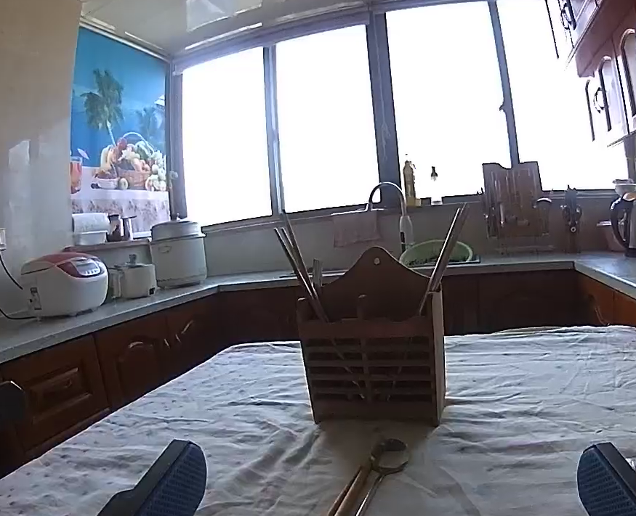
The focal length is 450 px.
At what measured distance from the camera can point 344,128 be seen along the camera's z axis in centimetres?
247.4

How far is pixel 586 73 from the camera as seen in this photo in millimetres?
1741

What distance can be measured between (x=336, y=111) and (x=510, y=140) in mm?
978

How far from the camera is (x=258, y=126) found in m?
2.640

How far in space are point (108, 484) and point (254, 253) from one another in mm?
2166

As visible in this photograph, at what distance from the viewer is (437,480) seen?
322 mm

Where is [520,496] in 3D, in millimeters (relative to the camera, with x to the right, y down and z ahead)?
(147, 176, 274)

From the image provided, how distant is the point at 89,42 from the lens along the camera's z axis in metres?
2.025

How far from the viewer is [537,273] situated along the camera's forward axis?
145.3 cm

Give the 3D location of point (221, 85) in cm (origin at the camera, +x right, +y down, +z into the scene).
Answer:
(-64.9, -112.0, 271.1)

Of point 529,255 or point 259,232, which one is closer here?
point 529,255

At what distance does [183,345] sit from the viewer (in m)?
1.648

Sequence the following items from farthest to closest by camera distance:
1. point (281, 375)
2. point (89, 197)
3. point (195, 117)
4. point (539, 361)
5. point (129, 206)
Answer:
1. point (195, 117)
2. point (129, 206)
3. point (89, 197)
4. point (281, 375)
5. point (539, 361)

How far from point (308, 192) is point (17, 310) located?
65.92 inches

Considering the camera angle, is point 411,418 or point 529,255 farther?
point 529,255

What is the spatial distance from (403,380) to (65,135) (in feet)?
6.557

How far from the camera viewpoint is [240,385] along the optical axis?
652mm

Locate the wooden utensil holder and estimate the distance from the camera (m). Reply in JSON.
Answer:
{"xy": [377, 353], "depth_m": 0.452}
